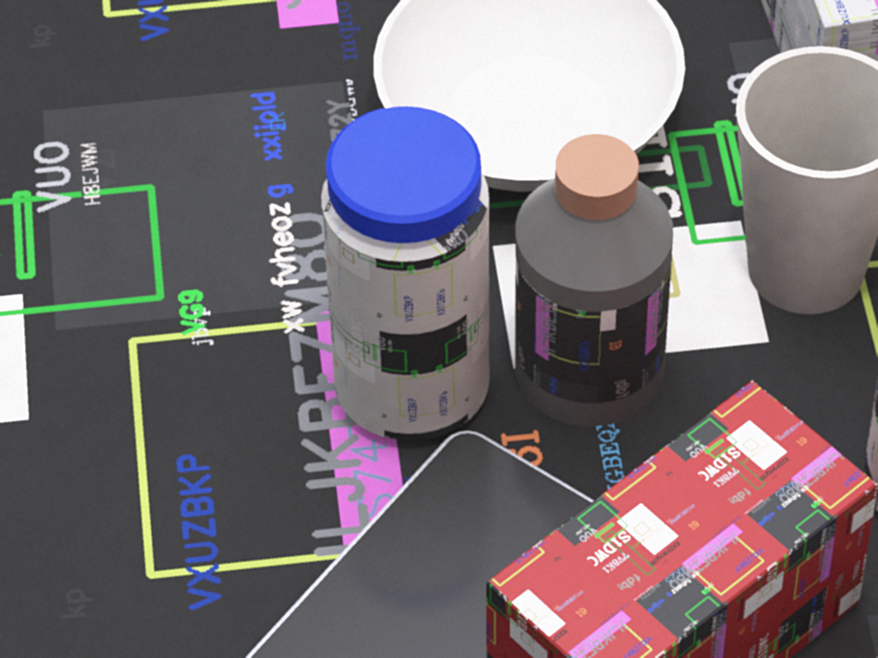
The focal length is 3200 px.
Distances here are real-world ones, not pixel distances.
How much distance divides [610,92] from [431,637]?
278mm

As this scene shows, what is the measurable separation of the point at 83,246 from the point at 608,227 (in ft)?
0.80

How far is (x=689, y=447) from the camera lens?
1125 millimetres

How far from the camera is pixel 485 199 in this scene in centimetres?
114.7

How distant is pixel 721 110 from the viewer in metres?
1.32

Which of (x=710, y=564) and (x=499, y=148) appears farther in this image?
(x=499, y=148)

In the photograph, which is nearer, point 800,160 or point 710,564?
point 710,564

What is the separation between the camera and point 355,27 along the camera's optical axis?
4.453ft

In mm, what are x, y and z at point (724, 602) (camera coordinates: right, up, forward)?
(97, -93, 1085)

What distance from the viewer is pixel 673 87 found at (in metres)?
1.29

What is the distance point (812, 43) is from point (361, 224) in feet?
0.82

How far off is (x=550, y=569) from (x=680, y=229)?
0.771ft

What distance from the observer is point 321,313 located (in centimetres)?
126.2

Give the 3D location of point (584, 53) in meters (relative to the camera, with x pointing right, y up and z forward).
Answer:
(0.061, 0.115, 1.336)

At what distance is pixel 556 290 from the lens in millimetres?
1167

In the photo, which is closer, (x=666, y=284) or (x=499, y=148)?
(x=666, y=284)

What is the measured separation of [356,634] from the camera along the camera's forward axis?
3.806 feet
